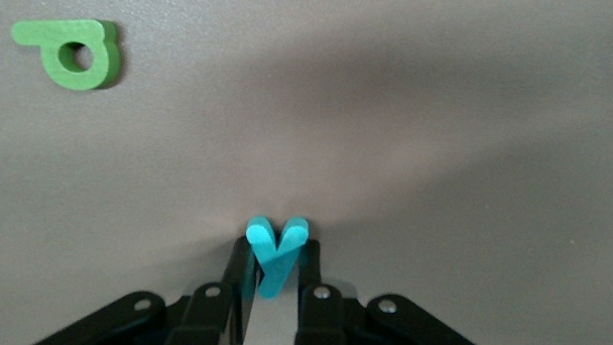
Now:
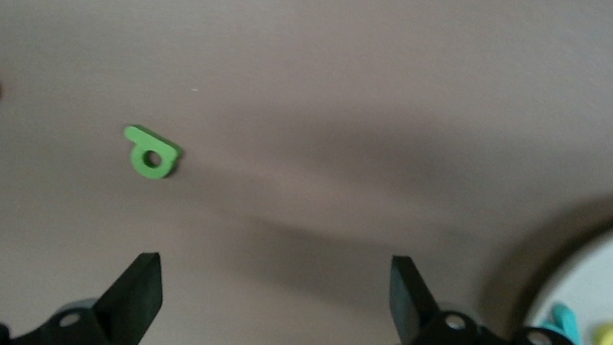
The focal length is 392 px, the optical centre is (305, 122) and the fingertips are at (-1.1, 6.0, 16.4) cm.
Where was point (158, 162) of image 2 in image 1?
[89, 58]
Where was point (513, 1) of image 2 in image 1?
out of view
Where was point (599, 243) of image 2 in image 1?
out of view
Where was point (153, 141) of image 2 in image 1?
[61, 26]
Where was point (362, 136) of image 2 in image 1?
out of view
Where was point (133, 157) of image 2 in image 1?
[47, 67]
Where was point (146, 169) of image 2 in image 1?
[73, 77]
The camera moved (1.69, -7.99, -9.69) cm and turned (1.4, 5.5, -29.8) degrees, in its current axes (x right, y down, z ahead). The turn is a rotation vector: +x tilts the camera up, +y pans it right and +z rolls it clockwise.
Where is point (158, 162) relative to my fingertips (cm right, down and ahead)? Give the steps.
Same point in image 1: (89, 58)
Lens distortion: small
With the camera's turn undone = (89, 58) rotated by (-1.4, -5.5, 29.8) degrees = (103, -49)
Shift in y = -49 − 162 = -211 px
Pixels from centre = -49 − 122 = -171 px
Depth = (focal length × move down − pixels from centre × move ahead) ÷ shift = (392 × (-7.99) − (-171) × (-9.69)) ÷ (-211) = (-3132.08 − 1656.99) ÷ (-211) = -4789.07 ÷ (-211) = 22.7 cm
Right of the camera = (x − centre x) × depth ÷ focal length = (158 − 305) × 22.7 ÷ 392 = -8.5 cm
Down from the camera = (y − centre y) × depth ÷ focal length = (162 − 122) × 22.7 ÷ 392 = 2.3 cm
Offset = (right, down, depth) − fingertips = (-8.5, 2.3, 22.7) − (-1.1, 6.0, 16.4) = (-7.4, -3.7, 6.3) cm
Between the fingers? no
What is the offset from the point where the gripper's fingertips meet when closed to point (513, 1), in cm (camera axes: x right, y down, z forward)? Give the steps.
Same point in image 1: out of view, so can't triangulate
Depth by eye ≈ 21.0 cm
Right of the camera ≈ 11.3 cm
Down from the camera ≈ -6.6 cm
Offset = (right, down, depth) − fingertips = (11.3, -6.6, 21.0) − (-1.1, 6.0, 16.4) = (12.4, -12.6, 4.6) cm
Between the fingers? no
